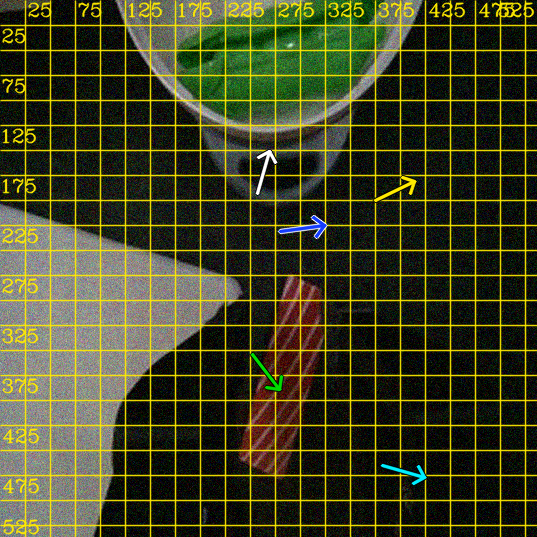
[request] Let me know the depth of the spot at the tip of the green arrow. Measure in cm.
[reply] That's 16.3 centimetres.
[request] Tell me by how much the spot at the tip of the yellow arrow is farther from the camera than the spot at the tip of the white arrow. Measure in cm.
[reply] By about 4.3 centimetres.
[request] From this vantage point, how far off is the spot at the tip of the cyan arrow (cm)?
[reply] Roughly 6.9 centimetres.
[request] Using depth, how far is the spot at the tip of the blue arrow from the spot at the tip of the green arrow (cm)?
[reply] approx 6.5 centimetres
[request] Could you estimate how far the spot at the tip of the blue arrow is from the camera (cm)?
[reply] That's 16.7 centimetres.
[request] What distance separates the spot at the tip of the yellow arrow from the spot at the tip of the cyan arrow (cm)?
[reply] Roughly 12.2 centimetres in a straight line.
